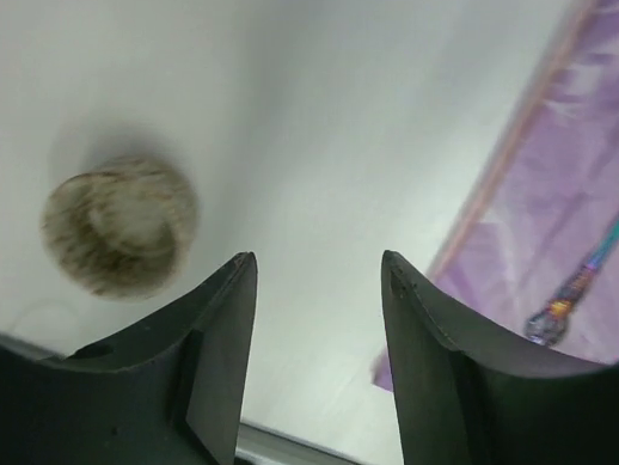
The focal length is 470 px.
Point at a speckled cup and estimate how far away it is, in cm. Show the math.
Location: (121, 220)
Edge pixels: (56, 261), (196, 200)
Span in the image = √((196 − 56)² + (261 − 200)²) = 153 px
True span ≈ 7.7 cm
Distance from the camera = focal length × true span / span in the image = 470 × 7.7 / 153 = 23.7 cm
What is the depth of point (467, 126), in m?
0.235
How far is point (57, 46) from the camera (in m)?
0.232
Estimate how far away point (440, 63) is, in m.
0.224
